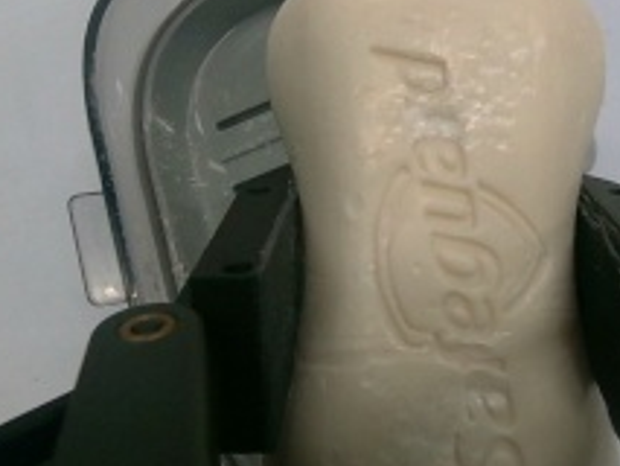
Input: I'm wondering how far the grey soap dish at x=190, y=109 is from the point at x=170, y=385. (Unit: cm) Just the number.
Output: 10.3
Input: How far does the grey soap dish at x=190, y=109 lie from the point of view of this shot in cm? Just the number.
Output: 15.7
Input: In this image, which is closer: the point at x=173, y=126 or the point at x=263, y=391?
Output: point at x=263, y=391
